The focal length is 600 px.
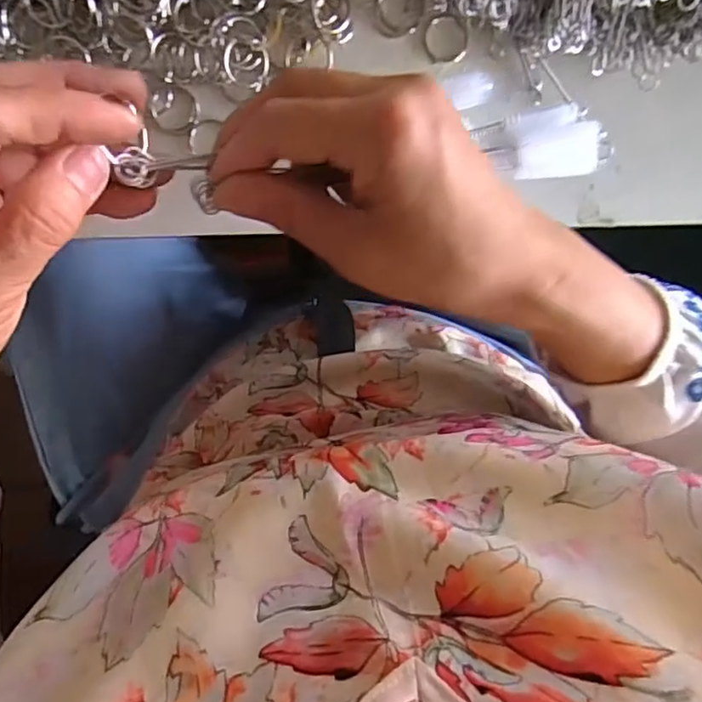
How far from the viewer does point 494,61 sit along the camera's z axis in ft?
1.09

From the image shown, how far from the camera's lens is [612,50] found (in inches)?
13.08

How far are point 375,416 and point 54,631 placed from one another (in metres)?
0.16

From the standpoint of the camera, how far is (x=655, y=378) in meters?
0.24

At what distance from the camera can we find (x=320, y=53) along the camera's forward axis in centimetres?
31.1

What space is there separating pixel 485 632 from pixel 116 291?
299 mm

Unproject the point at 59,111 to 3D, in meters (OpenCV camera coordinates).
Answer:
(-0.083, -0.068, 0.162)

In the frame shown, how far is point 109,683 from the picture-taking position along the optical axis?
184 millimetres

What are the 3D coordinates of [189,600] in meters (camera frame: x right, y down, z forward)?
(-0.054, 0.083, 0.197)

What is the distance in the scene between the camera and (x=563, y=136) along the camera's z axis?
284mm

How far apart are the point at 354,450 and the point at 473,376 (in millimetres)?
110

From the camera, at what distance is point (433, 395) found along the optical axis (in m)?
0.31

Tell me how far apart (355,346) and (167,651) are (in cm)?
20.9

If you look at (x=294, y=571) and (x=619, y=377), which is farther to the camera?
(x=619, y=377)

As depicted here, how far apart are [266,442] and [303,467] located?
0.07 m

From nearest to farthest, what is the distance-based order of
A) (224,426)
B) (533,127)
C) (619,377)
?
(619,377) → (533,127) → (224,426)

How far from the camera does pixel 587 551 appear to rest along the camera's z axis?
0.20m

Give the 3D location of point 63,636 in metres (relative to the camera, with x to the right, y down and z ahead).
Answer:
(-0.102, 0.101, 0.204)

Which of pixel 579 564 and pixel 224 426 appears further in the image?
pixel 224 426

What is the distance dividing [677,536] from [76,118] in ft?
0.73

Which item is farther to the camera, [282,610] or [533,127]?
[533,127]

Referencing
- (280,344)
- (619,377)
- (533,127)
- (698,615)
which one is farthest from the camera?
(280,344)

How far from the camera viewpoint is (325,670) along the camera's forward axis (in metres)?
0.18
